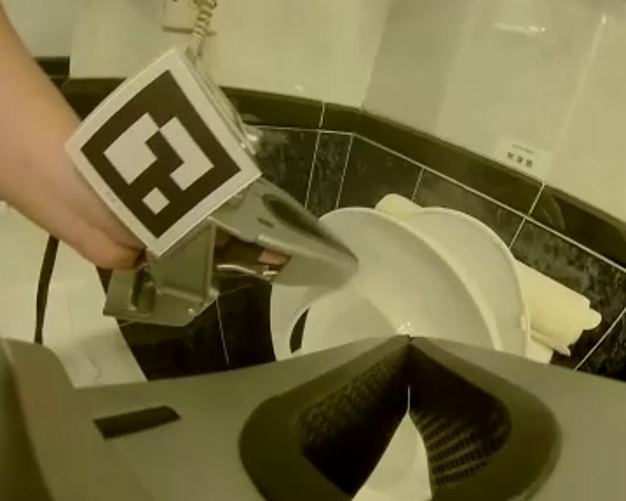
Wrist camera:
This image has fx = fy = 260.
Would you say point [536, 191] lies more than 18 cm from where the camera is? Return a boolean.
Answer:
True
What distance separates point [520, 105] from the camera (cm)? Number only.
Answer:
28.9
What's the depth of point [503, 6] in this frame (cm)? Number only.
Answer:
24.9
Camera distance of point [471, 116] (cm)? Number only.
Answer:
36.7
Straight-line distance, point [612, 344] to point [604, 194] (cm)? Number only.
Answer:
26.9
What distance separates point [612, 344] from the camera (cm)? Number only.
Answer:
25.0
